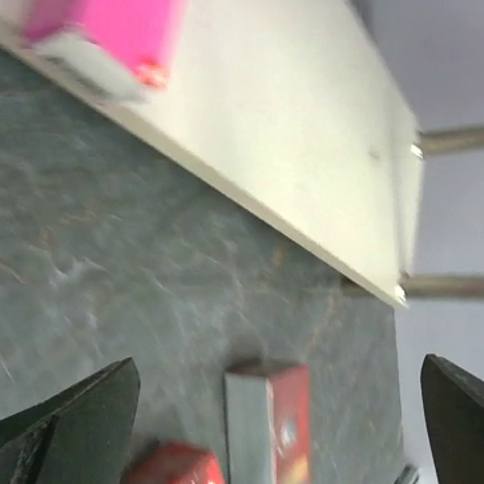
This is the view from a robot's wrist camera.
Input: Is the pink carton @ column 109, row 35 positioned less than 0.2 m from the arm's fingertips? Reply YES or NO.
Output: YES.
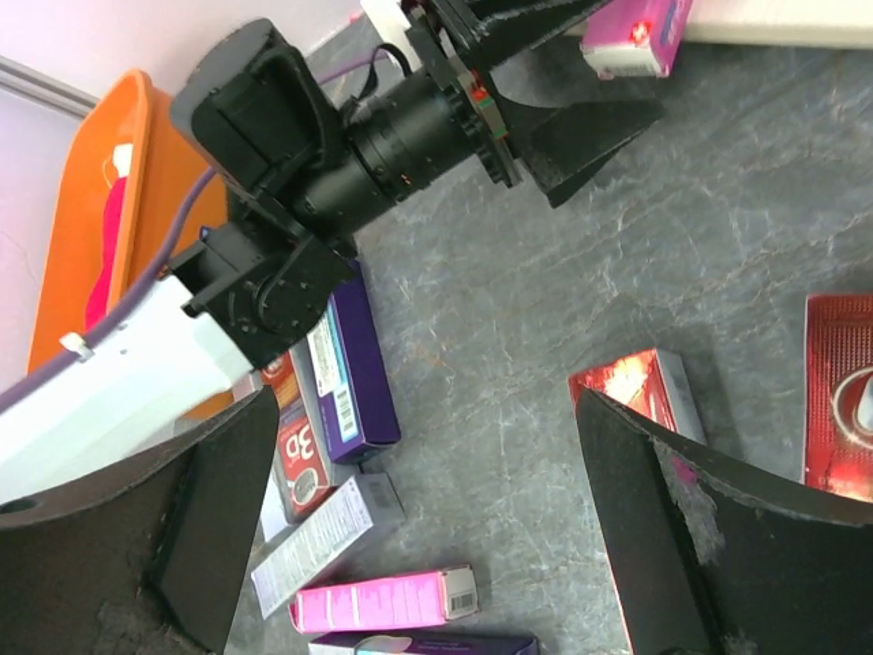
Input: Is the purple carton @ column 337, row 362 positioned less than 0.2 m from the arm's fingertips? Reply YES or NO.
Output: NO.
